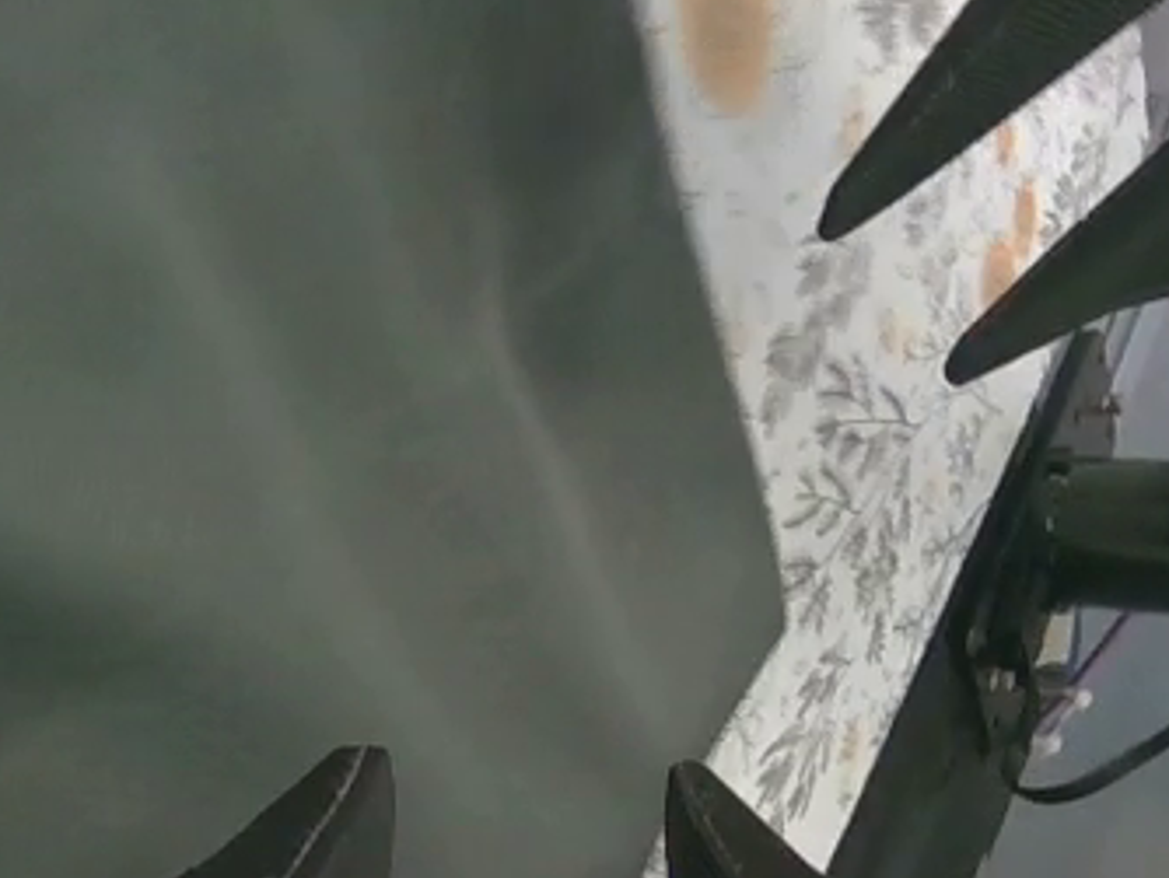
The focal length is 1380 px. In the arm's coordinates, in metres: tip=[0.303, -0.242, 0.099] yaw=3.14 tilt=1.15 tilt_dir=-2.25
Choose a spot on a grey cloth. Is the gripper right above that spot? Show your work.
Grey cloth: pixel (131, 372)
Where the gripper would land: (116, 718)
Offset right in the image ≈ 0.000 m
Offset up in the image ≈ 0.047 m
Image right, in the arm's axes = (cos(yaw), sin(yaw)) = (cos(3.14), sin(3.14)) = (-1.000, 0.002)
Image up, in the arm's axes = (-sin(yaw), cos(yaw)) = (-0.002, -1.000)
Move = offset right * image right + offset up * image up = 0.000 * (-1.000, 0.002) + 0.047 * (-0.002, -1.000) = (0.000, -0.047) m
New position = tip + move = (0.303, -0.242) + (0.000, -0.047) = (0.303, -0.289) m
Distance to move = sqrt(0.000^2 + (-0.047)^2) = 0.047 m
Lined up (within 0.02 m)? 0.047 >= 0.02, so no
